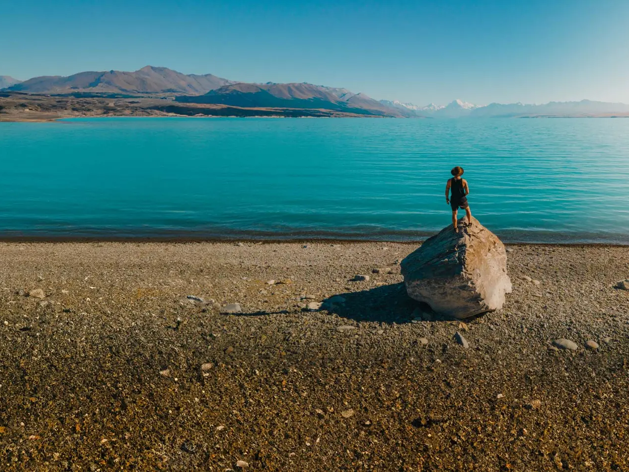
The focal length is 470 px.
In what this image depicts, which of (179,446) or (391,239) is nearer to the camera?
(179,446)

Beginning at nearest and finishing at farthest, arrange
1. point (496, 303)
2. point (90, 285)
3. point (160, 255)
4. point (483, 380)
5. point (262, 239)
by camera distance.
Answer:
point (483, 380)
point (496, 303)
point (90, 285)
point (160, 255)
point (262, 239)

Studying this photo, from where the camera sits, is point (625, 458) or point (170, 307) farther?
point (170, 307)

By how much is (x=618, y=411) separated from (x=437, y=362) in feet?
11.4

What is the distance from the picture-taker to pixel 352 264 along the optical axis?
19185 mm

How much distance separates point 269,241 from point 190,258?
6342 mm

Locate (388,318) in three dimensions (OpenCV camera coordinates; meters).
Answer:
(1.98, 2.22, 12.82)

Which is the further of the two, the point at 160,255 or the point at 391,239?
the point at 391,239

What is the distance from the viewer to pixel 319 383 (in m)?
9.85

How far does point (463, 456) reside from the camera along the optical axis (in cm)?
797

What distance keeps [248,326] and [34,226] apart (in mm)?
23305

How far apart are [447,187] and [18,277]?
14.5 metres

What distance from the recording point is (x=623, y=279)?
1682cm

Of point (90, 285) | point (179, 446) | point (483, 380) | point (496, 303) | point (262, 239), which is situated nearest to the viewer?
point (179, 446)

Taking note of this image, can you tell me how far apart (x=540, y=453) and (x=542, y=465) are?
0.91 feet

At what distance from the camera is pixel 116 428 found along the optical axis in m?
8.26

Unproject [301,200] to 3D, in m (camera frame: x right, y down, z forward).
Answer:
(-1.06, -2.91, 38.52)

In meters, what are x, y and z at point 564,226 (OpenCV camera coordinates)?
(15.34, -0.56, 29.19)

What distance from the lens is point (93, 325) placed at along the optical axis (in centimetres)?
1217

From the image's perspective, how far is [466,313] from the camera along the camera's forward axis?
41.1 feet

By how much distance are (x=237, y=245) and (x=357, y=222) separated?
9.54 metres

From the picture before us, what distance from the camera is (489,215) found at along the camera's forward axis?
32536mm

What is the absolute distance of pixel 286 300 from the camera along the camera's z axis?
14.3m
